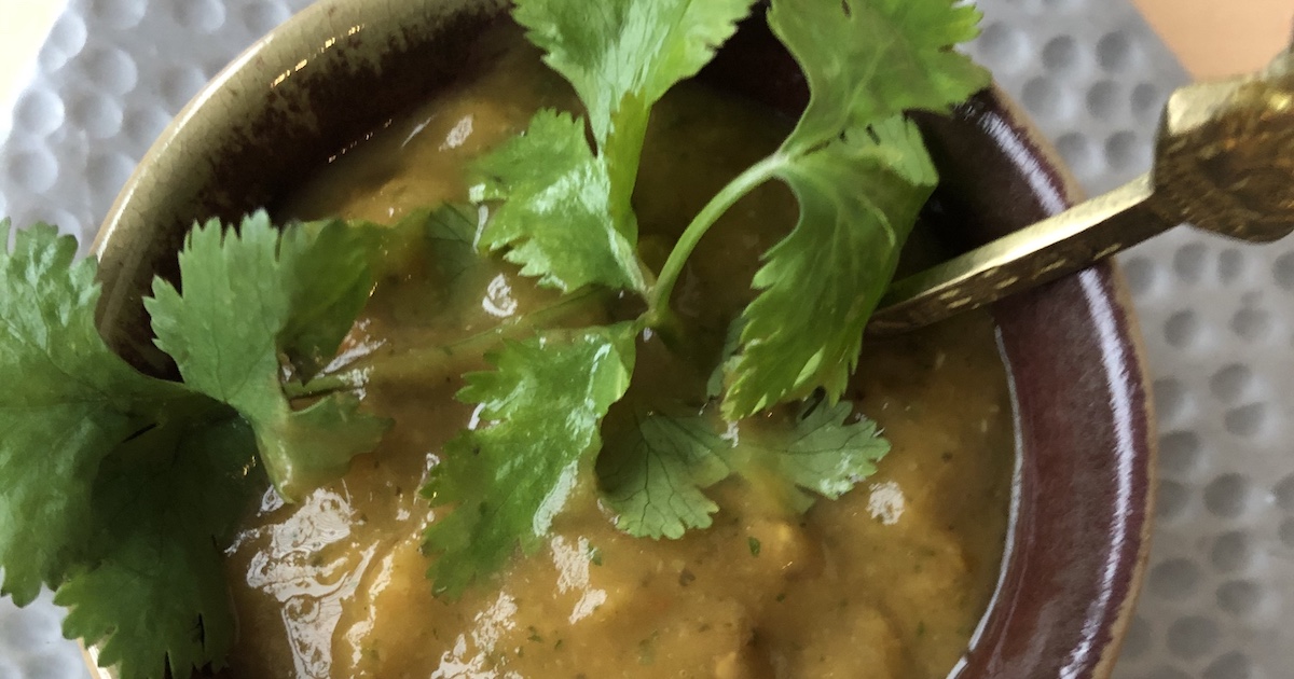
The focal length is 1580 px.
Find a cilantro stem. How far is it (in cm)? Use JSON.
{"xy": [441, 354], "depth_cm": 16.7}
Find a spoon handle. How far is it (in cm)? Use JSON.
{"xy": [1022, 260], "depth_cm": 15.7}
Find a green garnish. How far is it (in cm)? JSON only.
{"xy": [270, 326], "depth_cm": 15.3}
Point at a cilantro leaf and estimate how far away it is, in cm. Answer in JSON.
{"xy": [829, 265], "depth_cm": 15.1}
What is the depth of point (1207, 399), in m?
0.190
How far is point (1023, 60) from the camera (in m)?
0.198
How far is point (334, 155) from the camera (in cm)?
18.0
